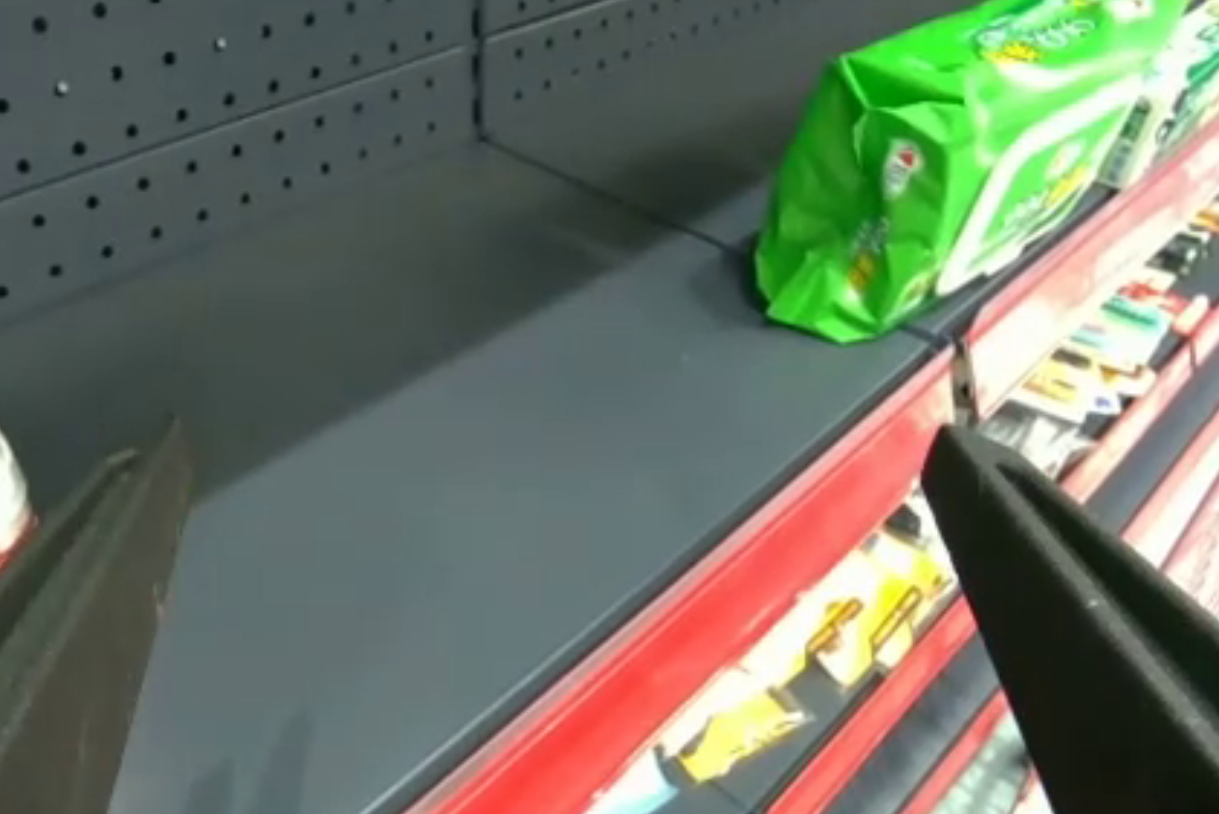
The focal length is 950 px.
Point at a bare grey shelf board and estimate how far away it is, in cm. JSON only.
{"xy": [435, 395], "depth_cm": 38.7}
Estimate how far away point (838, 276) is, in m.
0.392
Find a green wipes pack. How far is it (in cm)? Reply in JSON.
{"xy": [959, 149], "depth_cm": 33.3}
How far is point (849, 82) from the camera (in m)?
0.344
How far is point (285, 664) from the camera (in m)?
0.293
